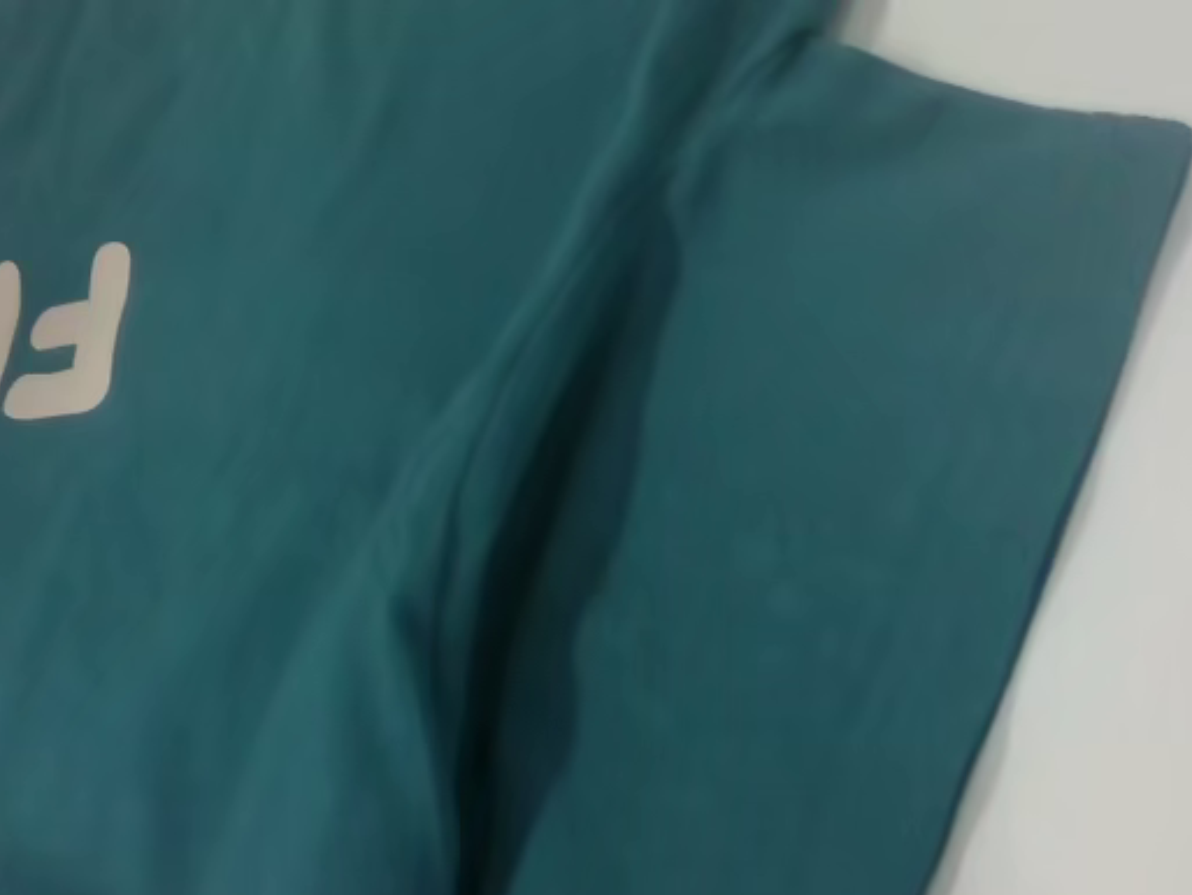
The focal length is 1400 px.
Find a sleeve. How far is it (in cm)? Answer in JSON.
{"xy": [886, 289], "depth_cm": 27.1}
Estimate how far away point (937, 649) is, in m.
0.245
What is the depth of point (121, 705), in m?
0.318
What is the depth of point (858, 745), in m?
0.245
